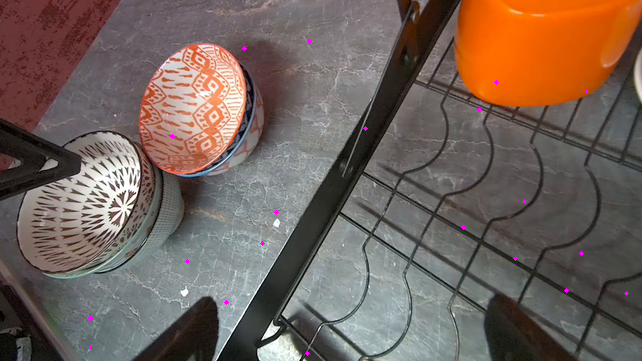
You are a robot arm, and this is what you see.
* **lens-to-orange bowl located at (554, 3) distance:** 157 millimetres
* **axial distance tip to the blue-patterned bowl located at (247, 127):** 174 millimetres
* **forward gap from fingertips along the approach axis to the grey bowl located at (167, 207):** 154 millimetres
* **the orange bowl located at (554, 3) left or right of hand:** right
